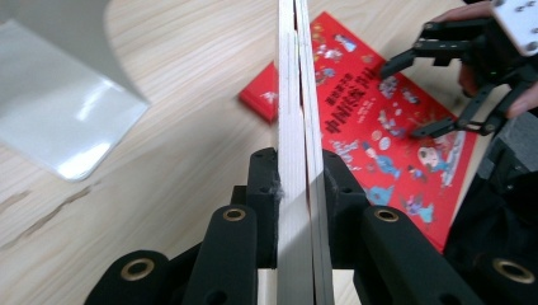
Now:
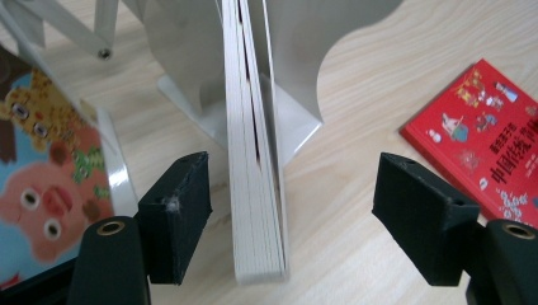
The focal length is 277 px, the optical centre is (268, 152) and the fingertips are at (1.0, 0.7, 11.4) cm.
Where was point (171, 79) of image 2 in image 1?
out of view
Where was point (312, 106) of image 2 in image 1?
[130, 87]
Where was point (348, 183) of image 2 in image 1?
[180, 162]
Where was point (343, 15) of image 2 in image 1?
out of view
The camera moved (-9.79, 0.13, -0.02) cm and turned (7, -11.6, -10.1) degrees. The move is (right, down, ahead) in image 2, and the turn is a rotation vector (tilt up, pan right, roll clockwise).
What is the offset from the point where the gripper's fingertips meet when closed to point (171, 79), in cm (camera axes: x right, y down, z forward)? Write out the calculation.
Same point in image 1: out of view, so can't triangulate
Depth ≈ 24.2 cm
Right of the camera = (x - centre x) · depth / focal length = (171 - 268) · 24.2 / 277 = -8.5 cm
Down from the camera = (y - centre y) · depth / focal length = (79 - 152) · 24.2 / 277 = -6.4 cm
Offset = (right, down, depth) - fingertips = (-8.5, -6.4, 24.2) - (1.0, 0.7, 11.4) = (-9.5, -7.1, 12.8) cm
Between the fingers? no
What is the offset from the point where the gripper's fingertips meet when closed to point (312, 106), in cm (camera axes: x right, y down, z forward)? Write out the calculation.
Same point in image 1: (130, 87)
Lens distortion: small
Without the rotation = (130, 87) rotated by (-7, 11.6, 10.1) degrees = (206, 109)
Parallax in x = 206 - 312 = -106 px
Pixels from centre = 206 - 268 = -62 px
Depth = (focal length · move right - pixels from centre · move ahead) / parallax = (277 · (-9.79) - (-62) · (-0.02)) / (-106) = (-2711.83 - 1.24) / (-106) = -2713.07 / (-106) = 25.6 cm
Right of the camera = (x - centre x) · depth / focal length = (312 - 268) · 25.6 / 277 = 4.1 cm
Down from the camera = (y - centre y) · depth / focal length = (106 - 152) · 25.6 / 277 = -4.3 cm
Offset = (right, down, depth) - fingertips = (4.1, -4.3, 25.6) - (1.0, 0.7, 11.4) = (3.1, -5.0, 14.2) cm
Between the fingers? no
